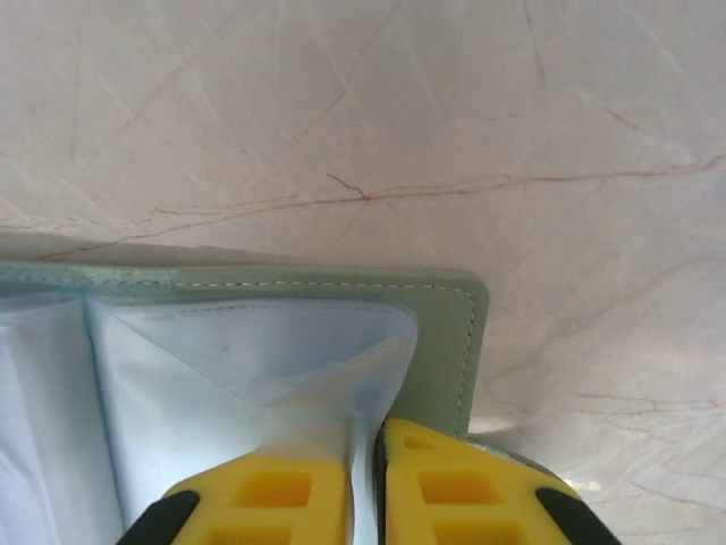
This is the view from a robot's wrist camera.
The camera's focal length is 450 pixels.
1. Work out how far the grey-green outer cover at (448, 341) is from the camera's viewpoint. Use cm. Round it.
Around 9 cm
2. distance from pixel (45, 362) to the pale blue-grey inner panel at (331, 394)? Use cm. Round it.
Around 5 cm
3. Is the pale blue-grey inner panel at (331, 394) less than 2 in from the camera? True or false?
False
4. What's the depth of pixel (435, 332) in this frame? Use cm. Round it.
Around 9 cm
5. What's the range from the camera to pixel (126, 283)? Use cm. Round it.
Around 8 cm
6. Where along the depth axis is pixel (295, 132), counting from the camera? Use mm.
Around 75 mm
